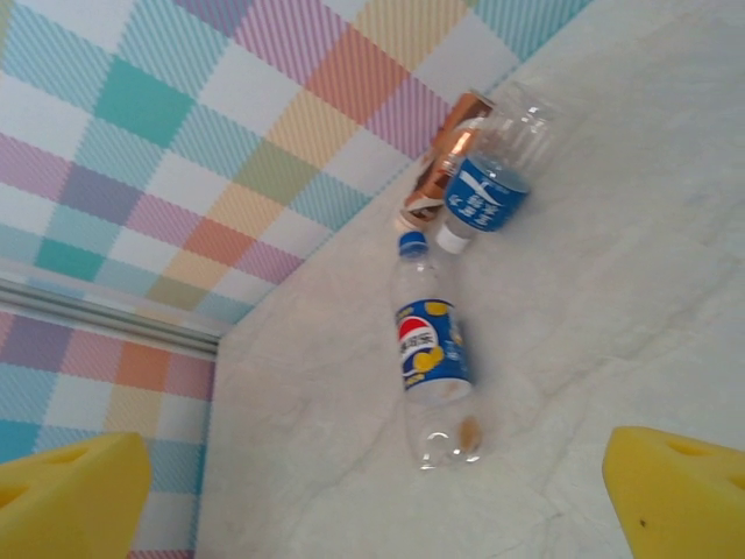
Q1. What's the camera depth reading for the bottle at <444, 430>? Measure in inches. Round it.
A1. 16

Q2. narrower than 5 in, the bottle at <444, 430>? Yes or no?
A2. Yes

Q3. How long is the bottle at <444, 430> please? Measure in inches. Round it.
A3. 9

